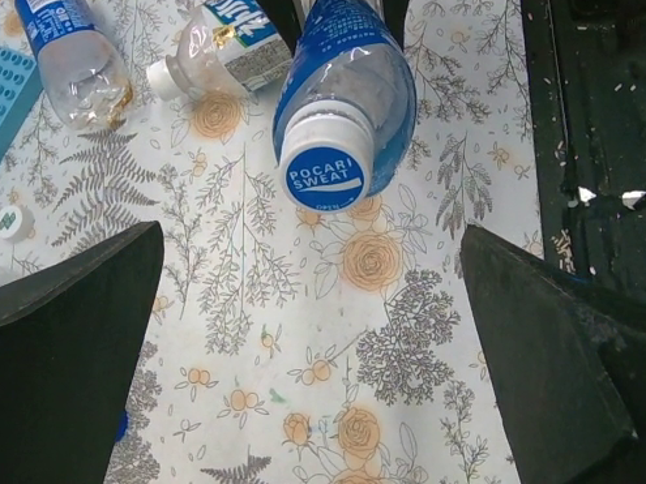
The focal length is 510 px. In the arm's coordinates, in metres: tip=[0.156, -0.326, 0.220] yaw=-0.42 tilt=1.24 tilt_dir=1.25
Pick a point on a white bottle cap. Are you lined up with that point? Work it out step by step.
White bottle cap: pixel (325, 163)
Spot straight below the gripper: (401, 305)
Error right in the image: about 0.004 m
Error up in the image: about 0.023 m
Image right, in the arm's axes = (cos(yaw), sin(yaw)) = (cos(-0.42), sin(-0.42)) = (0.913, -0.408)
Image up, in the arm's axes = (-sin(yaw), cos(yaw)) = (0.408, 0.913)
Move = error right * image right + error up * image up = 0.004 * (0.913, -0.408) + 0.023 * (0.408, 0.913) = (0.013, 0.019) m
New position = tip + move = (0.156, -0.326) + (0.013, 0.019) = (0.169, -0.307) m
Length of the move = sqrt(0.013^2 + 0.019^2) = 0.023 m
Lined up (within 0.02 m)? 0.023 >= 0.02, so no
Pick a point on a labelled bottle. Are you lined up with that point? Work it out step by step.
Labelled bottle: pixel (85, 78)
Spot straight below the gripper: (401, 305)
Error right in the image: about -0.230 m
Error up in the image: about 0.171 m
Image right, in the arm's axes = (cos(yaw), sin(yaw)) = (cos(-0.42), sin(-0.42)) = (0.913, -0.408)
Image up, in the arm's axes = (-sin(yaw), cos(yaw)) = (0.408, 0.913)
Move = error right * image right + error up * image up = -0.230 * (0.913, -0.408) + 0.171 * (0.408, 0.913) = (-0.140, 0.250) m
New position = tip + move = (0.156, -0.326) + (-0.140, 0.250) = (0.016, -0.076) m
Length of the move = sqrt((-0.140)^2 + 0.250^2) = 0.287 m
Lined up (within 0.02 m)? 0.287 >= 0.02, so no
